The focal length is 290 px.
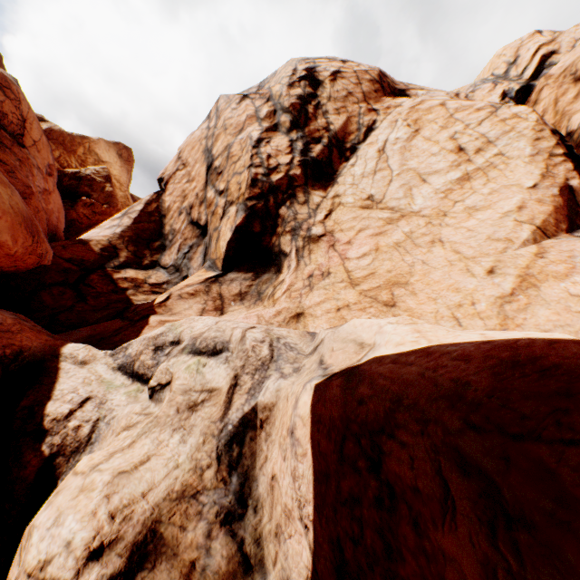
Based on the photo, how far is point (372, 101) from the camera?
58.5 ft

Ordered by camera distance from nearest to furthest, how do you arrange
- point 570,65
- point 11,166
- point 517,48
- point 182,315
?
point 182,315
point 570,65
point 517,48
point 11,166

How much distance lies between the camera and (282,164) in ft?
50.3

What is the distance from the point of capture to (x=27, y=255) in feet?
35.0

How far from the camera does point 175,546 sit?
301 cm

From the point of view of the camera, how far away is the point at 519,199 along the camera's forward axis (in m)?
10.2

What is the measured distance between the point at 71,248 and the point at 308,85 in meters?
17.0

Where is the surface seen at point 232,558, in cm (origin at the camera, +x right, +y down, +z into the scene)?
(-60, 279, 301)

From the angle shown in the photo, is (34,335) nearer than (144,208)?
Yes

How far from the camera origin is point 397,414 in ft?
5.30

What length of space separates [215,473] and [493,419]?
3176 mm

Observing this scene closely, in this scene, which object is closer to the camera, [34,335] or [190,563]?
[190,563]

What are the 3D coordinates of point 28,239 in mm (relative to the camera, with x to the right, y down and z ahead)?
(-9530, -1833, 10570)

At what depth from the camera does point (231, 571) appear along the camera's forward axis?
9.72 ft

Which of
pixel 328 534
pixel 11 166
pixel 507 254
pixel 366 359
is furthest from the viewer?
pixel 11 166

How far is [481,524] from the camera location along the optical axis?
1.04m

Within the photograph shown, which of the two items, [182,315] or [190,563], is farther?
[182,315]

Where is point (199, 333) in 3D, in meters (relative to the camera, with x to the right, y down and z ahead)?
(-1.81, 0.88, 5.82)

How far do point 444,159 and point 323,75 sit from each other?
10.2 m

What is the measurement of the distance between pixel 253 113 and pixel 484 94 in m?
13.8

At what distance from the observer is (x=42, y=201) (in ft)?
75.2

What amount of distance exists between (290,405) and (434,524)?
1895 millimetres

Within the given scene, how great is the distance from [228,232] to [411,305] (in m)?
9.42
